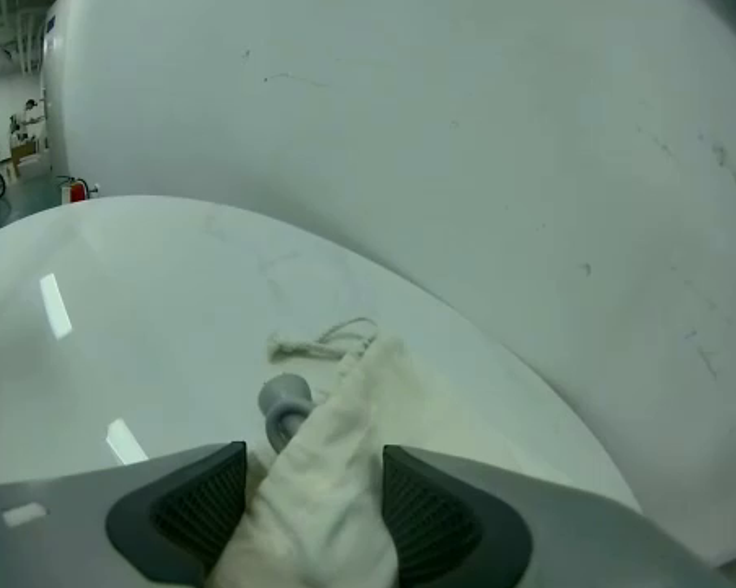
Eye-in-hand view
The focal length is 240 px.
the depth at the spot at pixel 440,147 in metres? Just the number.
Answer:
0.236
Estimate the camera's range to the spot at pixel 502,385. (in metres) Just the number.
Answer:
0.218
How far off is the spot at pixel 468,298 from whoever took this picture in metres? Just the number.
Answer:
0.278
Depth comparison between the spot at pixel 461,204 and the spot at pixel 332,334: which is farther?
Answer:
spot at pixel 461,204
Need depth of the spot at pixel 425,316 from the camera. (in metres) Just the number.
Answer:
0.253
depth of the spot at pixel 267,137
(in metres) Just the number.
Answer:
0.311
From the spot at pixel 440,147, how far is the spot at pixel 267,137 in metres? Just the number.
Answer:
0.238
